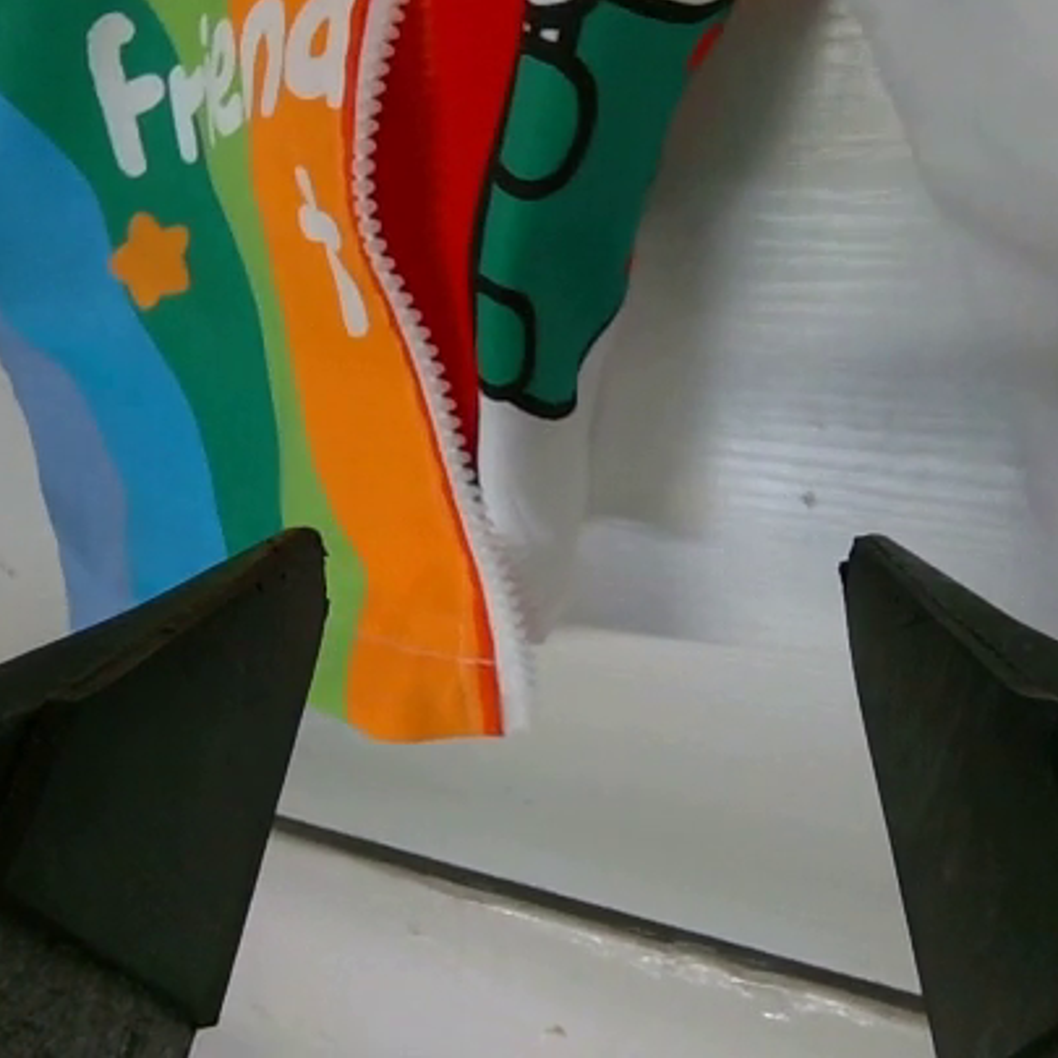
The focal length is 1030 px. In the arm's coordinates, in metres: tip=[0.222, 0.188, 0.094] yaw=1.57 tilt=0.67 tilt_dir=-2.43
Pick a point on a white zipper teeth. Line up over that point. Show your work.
White zipper teeth: at (421, 338)
Where the gripper would land: (769, 390)
Error right in the picture ≈ -0.049 m
Error up in the picture ≈ 0.018 m
Picture right, in the arm's axes = (cos(yaw), sin(yaw)) = (cos(1.57), sin(1.57)) = (0.001, 1.000)
Picture up, in the arm's axes = (-sin(yaw), cos(yaw)) = (-1.000, 0.001)
Move = error right × picture right + error up × picture up = -0.049 × (0.001, 1.000) + 0.018 × (-1.000, 0.001) = (-0.018, -0.049) m
Target = tip + move = (0.222, 0.188) + (-0.018, -0.049) = (0.204, 0.139) m
Length of the move = √((-0.018)² + (-0.049)²) = 0.052 m
Lined up to begin with (within 0.02 m)? 0.052 ≥ 0.02, so no
